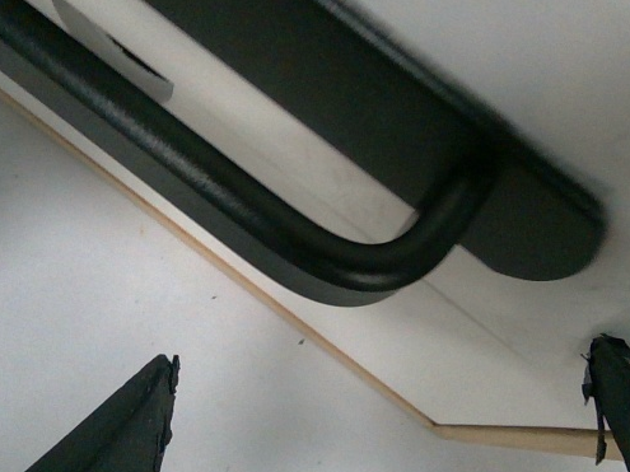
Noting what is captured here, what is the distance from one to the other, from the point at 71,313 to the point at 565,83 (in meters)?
0.22

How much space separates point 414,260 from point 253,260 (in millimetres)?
24

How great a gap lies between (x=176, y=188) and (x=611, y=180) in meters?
0.06

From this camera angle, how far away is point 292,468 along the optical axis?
0.22m

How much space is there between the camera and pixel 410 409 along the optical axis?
0.782 ft

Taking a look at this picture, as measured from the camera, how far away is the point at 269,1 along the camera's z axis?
70 millimetres

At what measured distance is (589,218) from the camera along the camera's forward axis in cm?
7.2

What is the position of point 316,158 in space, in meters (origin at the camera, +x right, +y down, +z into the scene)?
(0.000, -0.015, 0.100)

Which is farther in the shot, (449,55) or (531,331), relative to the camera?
(531,331)

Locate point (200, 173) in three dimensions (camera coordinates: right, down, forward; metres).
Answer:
(-0.015, -0.008, 0.068)

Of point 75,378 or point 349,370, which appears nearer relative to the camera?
point 75,378

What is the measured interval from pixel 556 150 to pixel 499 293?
0.04 metres

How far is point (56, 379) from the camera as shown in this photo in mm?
210

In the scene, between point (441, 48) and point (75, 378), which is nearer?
point (441, 48)

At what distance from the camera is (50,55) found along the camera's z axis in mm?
72

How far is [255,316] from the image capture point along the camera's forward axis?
23.9 centimetres

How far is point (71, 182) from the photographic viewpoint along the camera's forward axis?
23.9 cm

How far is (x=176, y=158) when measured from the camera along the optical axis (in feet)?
0.23

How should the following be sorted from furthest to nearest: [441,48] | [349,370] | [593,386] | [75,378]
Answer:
1. [349,370]
2. [75,378]
3. [593,386]
4. [441,48]

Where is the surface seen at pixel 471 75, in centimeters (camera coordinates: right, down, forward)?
(2.0, -2.1, 6.6)

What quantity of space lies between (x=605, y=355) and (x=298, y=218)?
0.07 meters

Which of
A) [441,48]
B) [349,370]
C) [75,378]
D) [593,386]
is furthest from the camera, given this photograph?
[349,370]

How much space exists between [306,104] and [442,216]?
0.099 ft
